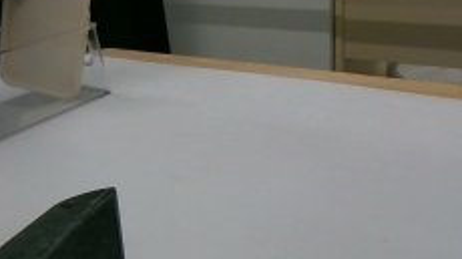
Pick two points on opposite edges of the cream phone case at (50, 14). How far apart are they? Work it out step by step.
Physical span ≈ 8.2 cm
Edge pixels: (2, 10), (88, 18)
Span in the image = √((88 − 2)² + (18 − 10)²) = 86 px
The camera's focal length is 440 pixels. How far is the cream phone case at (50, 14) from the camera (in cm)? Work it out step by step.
Depth = focal length × physical span ÷ span in the image = 440 × 8.2 ÷ 86 = 42.0 cm
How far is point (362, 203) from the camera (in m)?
0.269
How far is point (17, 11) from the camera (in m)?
0.424
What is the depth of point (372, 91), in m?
0.426
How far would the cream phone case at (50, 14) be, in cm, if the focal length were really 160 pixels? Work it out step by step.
Depth = focal length × physical span ÷ span in the image = 160 × 8.2 ÷ 86 = 15.3 cm
